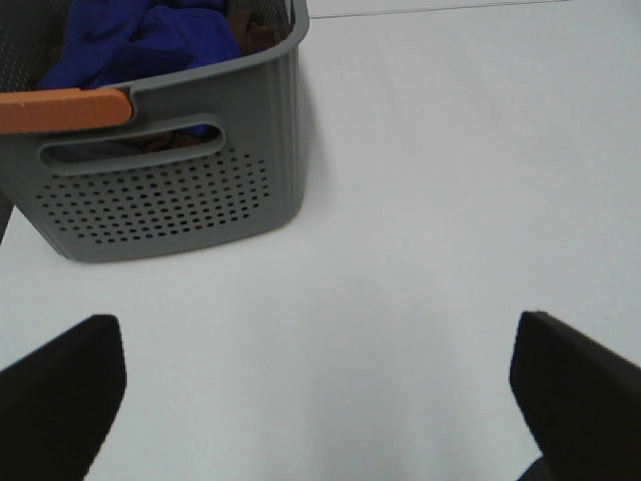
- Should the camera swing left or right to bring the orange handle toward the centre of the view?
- Left
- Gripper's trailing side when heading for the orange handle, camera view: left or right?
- Right
